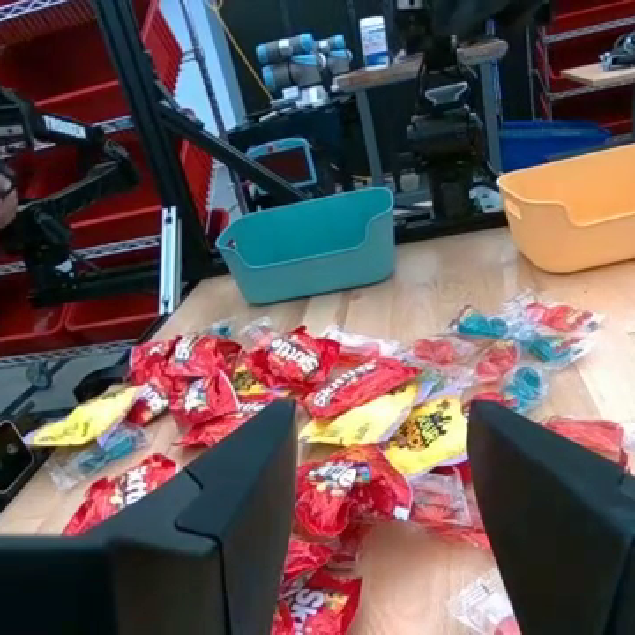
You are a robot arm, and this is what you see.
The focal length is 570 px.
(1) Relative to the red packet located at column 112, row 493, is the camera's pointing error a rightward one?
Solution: Yes.
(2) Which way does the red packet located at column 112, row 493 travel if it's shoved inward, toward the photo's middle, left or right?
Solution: Right.
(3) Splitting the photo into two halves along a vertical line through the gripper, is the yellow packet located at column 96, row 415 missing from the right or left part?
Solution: Right.
